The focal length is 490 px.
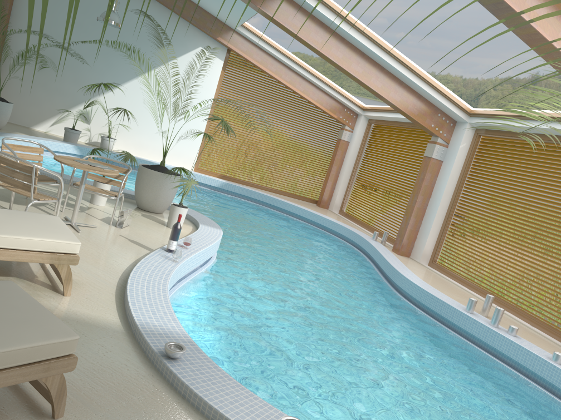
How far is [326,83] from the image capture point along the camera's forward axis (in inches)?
555

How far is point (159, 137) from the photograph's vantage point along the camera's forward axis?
13.9 m

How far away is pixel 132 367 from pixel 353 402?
1894 millimetres

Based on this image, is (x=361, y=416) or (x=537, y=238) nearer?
(x=361, y=416)

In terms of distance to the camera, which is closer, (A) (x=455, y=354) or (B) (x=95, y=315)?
(B) (x=95, y=315)

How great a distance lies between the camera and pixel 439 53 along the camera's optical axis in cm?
1889

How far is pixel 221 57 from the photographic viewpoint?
13.9 meters

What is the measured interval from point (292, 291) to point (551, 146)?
5.33 m

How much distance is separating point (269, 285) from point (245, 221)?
4.15 meters

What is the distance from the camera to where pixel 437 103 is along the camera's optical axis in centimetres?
995

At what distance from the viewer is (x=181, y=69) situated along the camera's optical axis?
13.7 metres

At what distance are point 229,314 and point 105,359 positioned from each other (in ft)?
6.97

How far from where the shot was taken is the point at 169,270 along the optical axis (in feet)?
15.8

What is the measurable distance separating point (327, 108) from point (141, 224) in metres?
9.34

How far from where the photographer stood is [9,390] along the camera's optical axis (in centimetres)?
249

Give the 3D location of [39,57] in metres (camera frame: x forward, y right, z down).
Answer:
(12.54, -6.12, -3.89)

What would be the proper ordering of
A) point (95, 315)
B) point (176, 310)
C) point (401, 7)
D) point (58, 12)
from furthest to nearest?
point (401, 7)
point (58, 12)
point (176, 310)
point (95, 315)

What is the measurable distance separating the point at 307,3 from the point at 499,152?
4.67m

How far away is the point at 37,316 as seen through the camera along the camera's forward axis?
2394mm

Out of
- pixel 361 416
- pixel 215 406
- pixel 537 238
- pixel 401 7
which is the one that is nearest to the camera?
pixel 215 406

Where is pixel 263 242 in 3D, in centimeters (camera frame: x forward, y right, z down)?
(907, -32, 59)

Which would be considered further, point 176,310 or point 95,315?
point 176,310

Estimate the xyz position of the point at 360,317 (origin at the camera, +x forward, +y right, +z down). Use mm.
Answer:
(6348, 1031, 1382)
